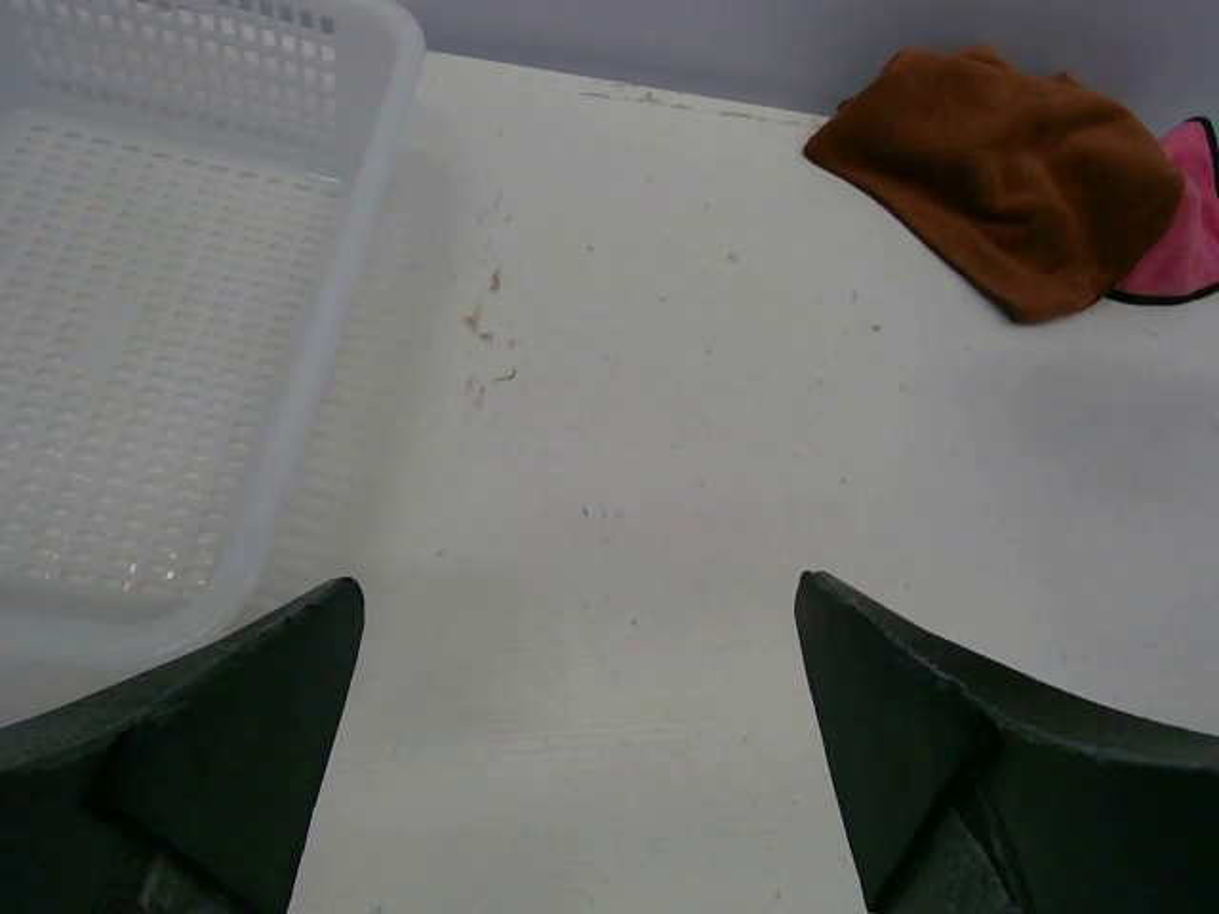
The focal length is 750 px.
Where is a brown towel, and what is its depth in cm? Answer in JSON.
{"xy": [1025, 179], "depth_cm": 55.0}
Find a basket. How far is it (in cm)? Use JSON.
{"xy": [200, 147], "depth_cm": 43.2}
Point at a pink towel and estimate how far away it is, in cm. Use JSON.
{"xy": [1178, 271], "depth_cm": 56.1}
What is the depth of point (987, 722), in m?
0.078
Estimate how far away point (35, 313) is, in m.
0.367
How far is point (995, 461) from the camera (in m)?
0.472
